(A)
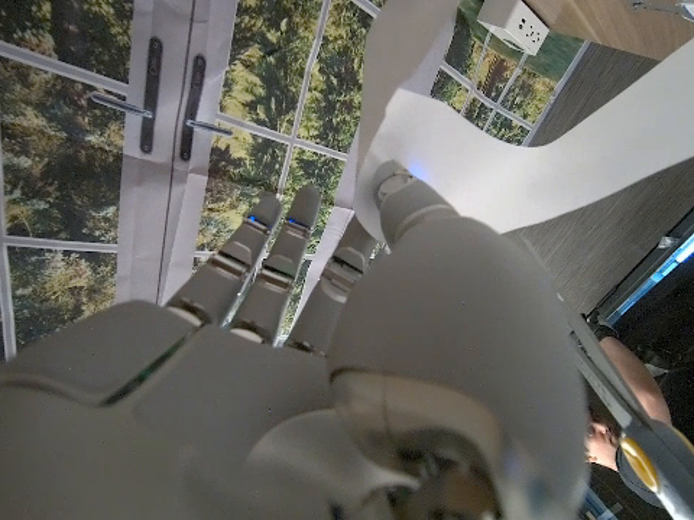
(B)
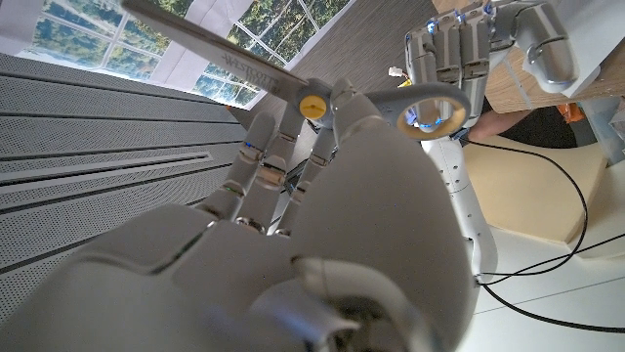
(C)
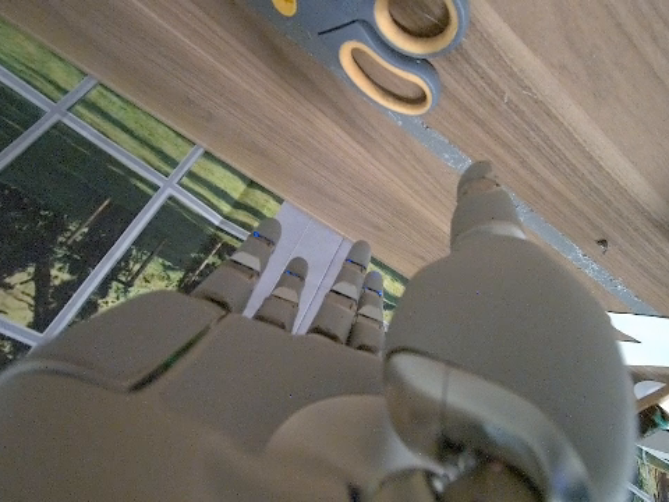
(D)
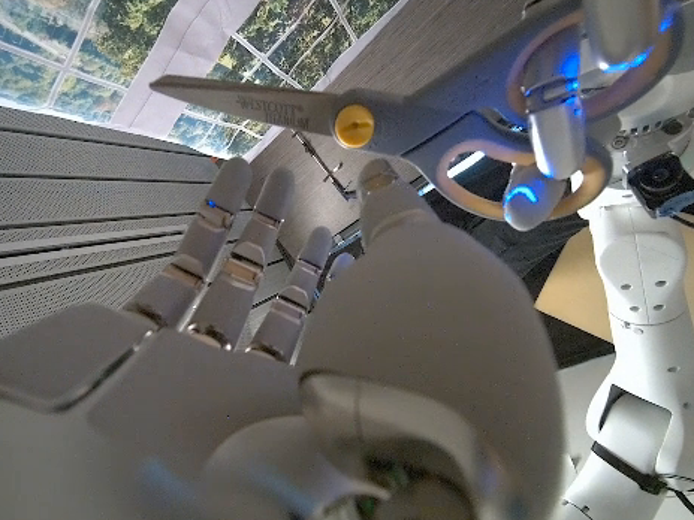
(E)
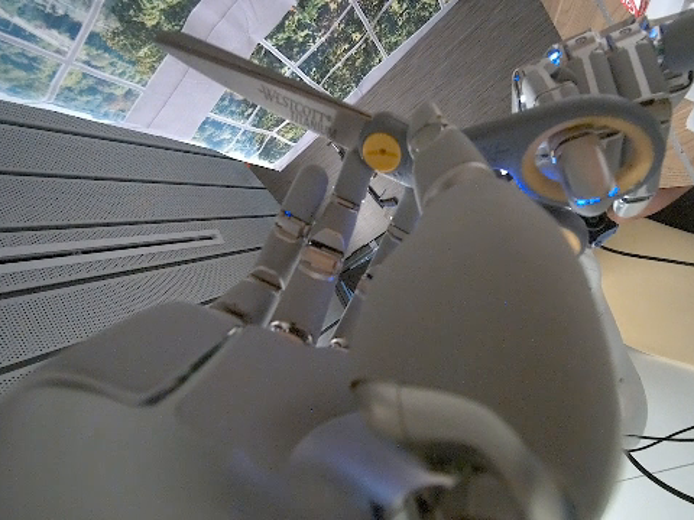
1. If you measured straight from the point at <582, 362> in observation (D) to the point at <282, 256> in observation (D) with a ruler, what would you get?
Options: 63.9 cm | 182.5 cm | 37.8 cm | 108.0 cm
182.5 cm
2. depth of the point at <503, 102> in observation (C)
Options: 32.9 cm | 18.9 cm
18.9 cm
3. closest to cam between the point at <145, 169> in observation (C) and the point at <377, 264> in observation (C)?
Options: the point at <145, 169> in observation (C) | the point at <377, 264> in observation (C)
the point at <145, 169> in observation (C)
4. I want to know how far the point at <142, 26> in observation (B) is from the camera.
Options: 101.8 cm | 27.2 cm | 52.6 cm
52.6 cm
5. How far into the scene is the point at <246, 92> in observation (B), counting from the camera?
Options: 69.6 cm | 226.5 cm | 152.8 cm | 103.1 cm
103.1 cm
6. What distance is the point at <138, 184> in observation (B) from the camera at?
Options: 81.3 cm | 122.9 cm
122.9 cm
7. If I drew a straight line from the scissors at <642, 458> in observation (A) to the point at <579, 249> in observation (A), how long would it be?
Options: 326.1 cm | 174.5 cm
174.5 cm
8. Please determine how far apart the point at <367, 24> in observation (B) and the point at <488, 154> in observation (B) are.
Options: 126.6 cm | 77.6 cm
126.6 cm
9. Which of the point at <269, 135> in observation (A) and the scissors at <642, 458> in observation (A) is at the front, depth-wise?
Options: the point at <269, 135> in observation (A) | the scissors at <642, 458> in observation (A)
the scissors at <642, 458> in observation (A)
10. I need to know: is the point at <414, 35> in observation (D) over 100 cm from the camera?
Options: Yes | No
Yes
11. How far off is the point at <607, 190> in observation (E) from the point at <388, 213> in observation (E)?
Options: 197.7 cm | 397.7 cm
197.7 cm
